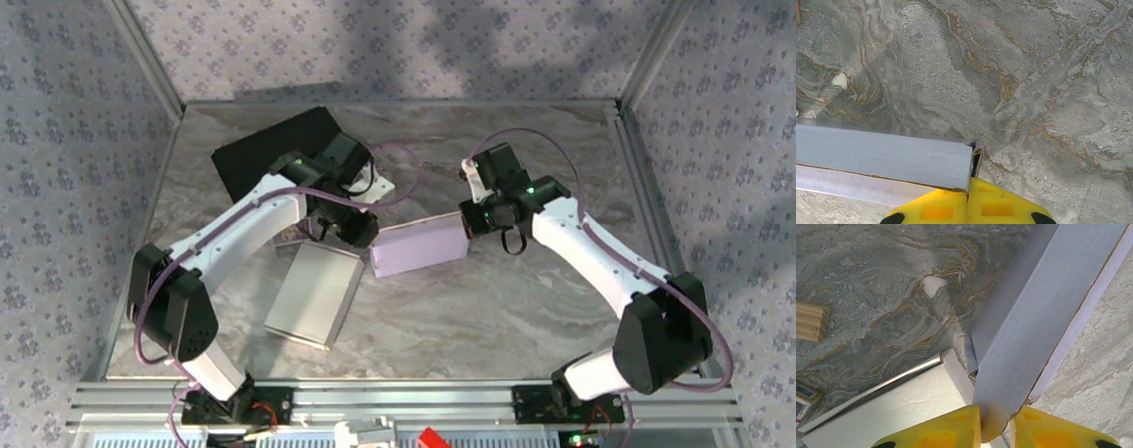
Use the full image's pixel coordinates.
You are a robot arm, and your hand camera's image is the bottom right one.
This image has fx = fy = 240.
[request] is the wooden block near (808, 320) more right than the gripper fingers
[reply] No
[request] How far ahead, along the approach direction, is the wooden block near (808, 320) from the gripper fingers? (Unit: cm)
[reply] 10.9 centimeters in the pointing direction.
